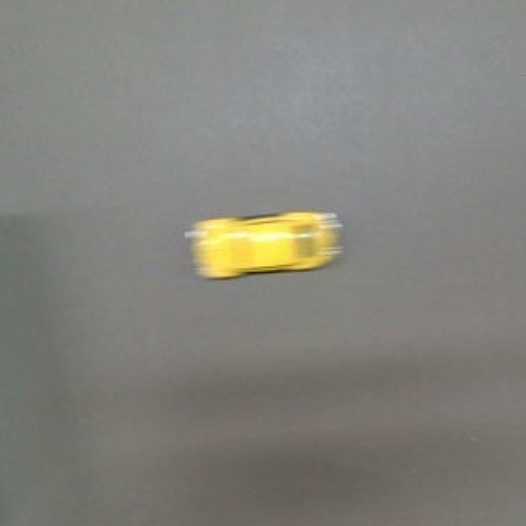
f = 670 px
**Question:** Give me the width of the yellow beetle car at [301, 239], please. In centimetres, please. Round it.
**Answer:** 5

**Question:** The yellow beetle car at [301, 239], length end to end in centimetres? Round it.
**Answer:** 12

